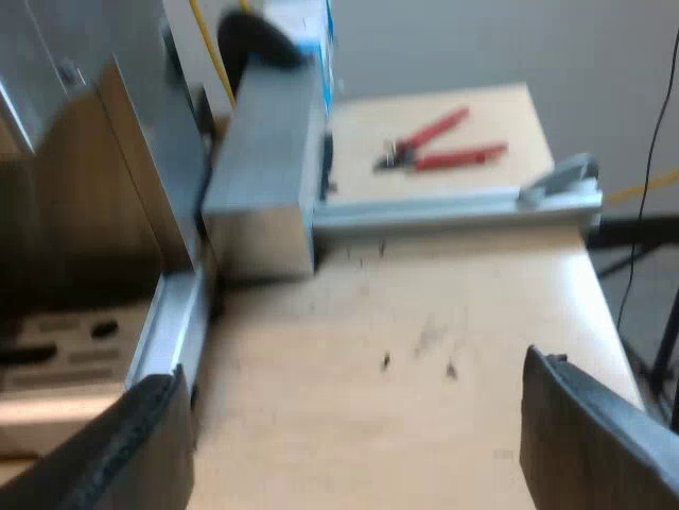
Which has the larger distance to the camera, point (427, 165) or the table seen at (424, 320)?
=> Point (427, 165).
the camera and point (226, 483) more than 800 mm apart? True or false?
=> False.
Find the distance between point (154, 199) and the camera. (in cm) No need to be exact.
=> 46 cm.
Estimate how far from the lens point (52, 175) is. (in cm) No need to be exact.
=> 45 cm.
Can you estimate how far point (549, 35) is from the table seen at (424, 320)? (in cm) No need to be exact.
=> 97 cm.
